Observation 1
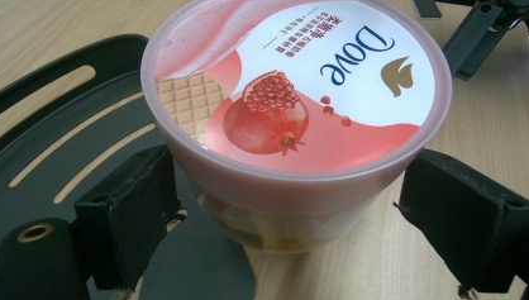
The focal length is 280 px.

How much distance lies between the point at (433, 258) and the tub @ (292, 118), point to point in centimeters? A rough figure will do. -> 15
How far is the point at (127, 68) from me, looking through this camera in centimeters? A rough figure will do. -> 25
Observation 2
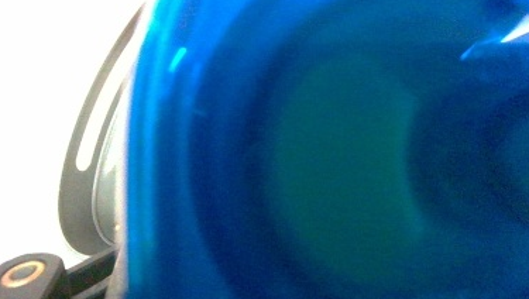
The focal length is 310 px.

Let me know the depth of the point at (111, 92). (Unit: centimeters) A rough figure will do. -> 20
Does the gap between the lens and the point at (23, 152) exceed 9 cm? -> yes
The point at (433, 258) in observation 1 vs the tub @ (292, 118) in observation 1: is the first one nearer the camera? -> no
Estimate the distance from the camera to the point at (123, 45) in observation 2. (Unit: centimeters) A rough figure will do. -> 19
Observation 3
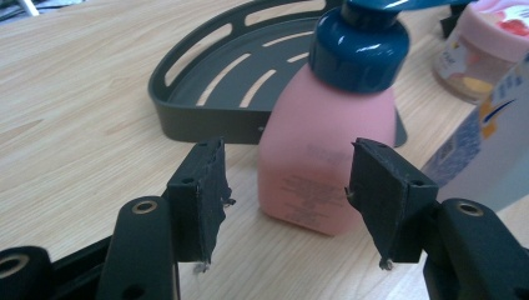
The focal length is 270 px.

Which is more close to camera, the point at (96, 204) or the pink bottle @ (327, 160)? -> pink bottle @ (327, 160)
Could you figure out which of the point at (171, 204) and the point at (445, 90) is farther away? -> point at (445, 90)
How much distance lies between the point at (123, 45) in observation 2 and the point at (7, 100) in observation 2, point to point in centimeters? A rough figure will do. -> 9
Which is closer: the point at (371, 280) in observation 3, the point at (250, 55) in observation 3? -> point at (371, 280) in observation 3
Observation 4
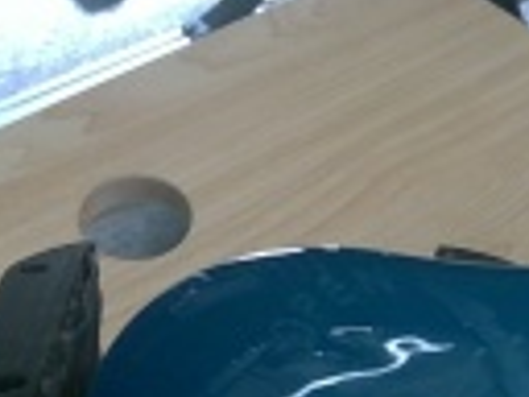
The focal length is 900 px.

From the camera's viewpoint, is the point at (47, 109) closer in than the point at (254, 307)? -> no
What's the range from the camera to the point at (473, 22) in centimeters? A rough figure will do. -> 51
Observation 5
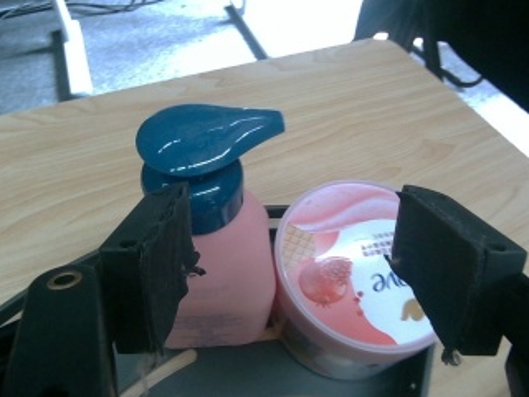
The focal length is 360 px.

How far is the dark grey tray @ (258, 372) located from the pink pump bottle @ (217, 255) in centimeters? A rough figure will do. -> 11
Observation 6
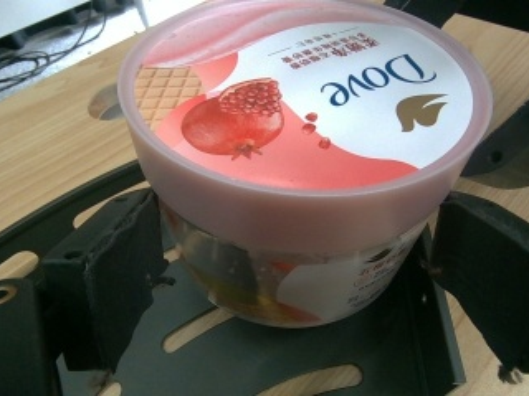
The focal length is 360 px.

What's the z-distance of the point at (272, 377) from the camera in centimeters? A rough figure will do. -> 14
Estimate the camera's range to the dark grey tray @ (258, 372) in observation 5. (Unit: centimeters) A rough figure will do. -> 21
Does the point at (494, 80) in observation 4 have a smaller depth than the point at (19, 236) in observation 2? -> no
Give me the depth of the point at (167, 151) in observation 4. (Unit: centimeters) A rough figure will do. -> 42
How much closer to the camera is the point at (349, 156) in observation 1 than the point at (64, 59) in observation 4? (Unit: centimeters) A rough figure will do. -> 136
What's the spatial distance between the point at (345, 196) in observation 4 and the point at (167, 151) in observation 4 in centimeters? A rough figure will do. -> 9
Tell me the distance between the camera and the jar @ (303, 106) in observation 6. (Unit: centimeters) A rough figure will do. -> 7
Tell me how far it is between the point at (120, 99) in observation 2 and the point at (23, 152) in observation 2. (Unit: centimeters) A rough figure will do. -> 8
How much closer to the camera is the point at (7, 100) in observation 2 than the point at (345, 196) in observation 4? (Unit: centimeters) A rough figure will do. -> 20
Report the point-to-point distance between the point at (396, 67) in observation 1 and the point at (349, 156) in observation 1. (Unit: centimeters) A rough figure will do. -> 3
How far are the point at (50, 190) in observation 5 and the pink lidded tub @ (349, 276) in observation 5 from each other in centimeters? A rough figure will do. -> 24
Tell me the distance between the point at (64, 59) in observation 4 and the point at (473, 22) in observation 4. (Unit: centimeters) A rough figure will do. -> 102
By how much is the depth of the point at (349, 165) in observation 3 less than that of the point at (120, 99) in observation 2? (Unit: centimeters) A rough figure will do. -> 9
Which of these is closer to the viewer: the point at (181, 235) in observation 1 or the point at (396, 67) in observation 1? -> point at (396, 67) in observation 1
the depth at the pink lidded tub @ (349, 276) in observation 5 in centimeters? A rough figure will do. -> 17
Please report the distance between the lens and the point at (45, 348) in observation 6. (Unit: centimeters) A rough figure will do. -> 5
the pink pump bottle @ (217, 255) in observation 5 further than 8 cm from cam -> yes
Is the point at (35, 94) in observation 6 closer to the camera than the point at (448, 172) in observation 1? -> no
